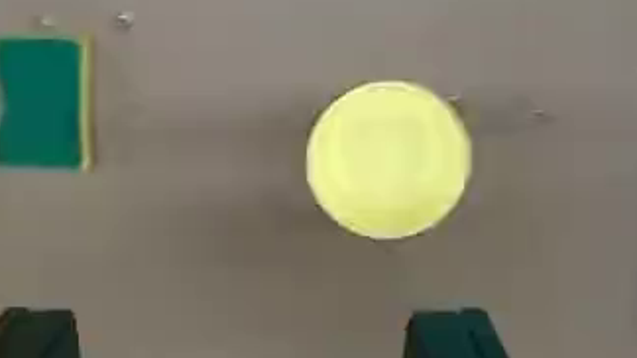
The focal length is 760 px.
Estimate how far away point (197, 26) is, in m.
0.598
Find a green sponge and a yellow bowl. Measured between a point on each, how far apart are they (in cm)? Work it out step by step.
Green sponge: at (44, 69), depth ≈ 60.4 cm
Yellow bowl: at (390, 146), depth ≈ 60.1 cm
Gap in the image plane ≈ 28.1 cm
Depth gap = 60.4 − 60.1 = 0.3 cm
Distance = √(gap in the image plane² + depth gap²) = √(28.1² + 0.3²) = 28.1 cm
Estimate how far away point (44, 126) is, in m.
0.612
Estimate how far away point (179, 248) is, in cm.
62.7
